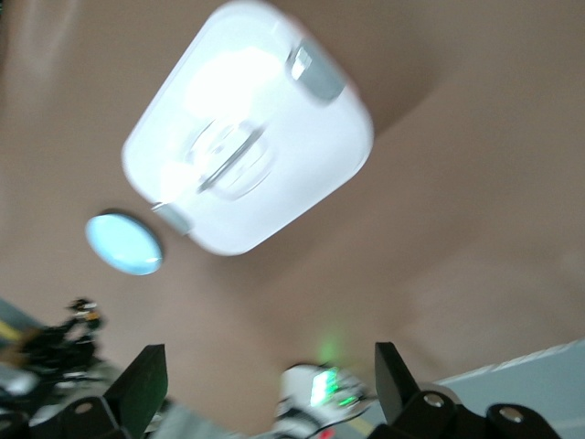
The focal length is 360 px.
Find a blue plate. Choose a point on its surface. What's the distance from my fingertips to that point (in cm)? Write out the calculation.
Where the fingertips would meet: pixel (271, 349), depth ≈ 16.4 cm
Blue plate: pixel (121, 240), depth ≈ 86.1 cm
Ahead = object depth − fingertip depth = 86.1 − 16.4 = 69.7 cm
Right of the fingertips ≈ -41.3 cm
Down from the fingertips ≈ -1.3 cm
Distance = √(ahead² + right² + down²) = √(69.7² + (-41.3)² + (-1.3)²) = 81.0 cm
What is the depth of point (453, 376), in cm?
86.8
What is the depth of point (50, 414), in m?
0.626
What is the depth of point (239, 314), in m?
0.927
